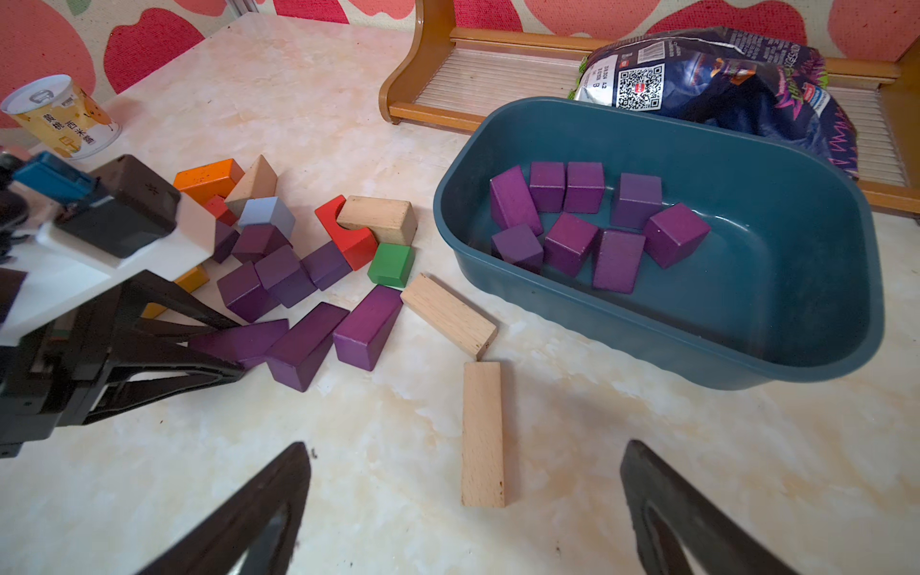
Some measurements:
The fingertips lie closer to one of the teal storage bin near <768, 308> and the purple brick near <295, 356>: the purple brick.
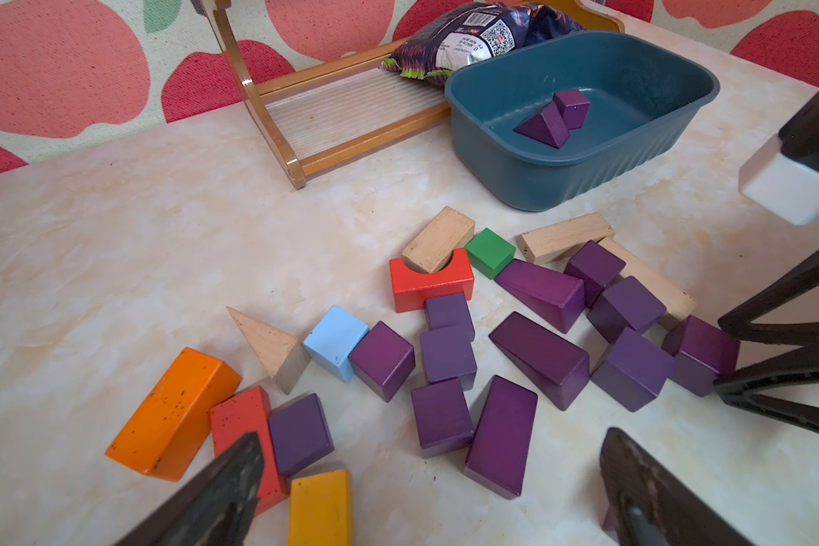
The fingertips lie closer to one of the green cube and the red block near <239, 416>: the red block.
